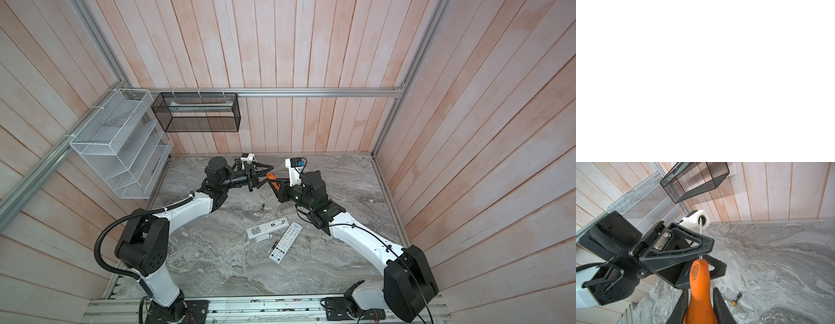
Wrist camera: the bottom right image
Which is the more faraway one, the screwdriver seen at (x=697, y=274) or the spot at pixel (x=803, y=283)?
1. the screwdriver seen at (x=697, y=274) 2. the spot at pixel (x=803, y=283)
2

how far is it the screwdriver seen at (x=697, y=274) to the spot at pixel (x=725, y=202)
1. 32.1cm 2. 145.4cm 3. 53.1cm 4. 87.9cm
3

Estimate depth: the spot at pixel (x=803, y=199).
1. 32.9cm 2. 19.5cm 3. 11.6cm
1

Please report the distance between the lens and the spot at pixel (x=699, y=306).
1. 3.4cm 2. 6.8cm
2

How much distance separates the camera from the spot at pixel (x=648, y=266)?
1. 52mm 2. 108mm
2

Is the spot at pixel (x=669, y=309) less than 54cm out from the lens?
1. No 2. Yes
2

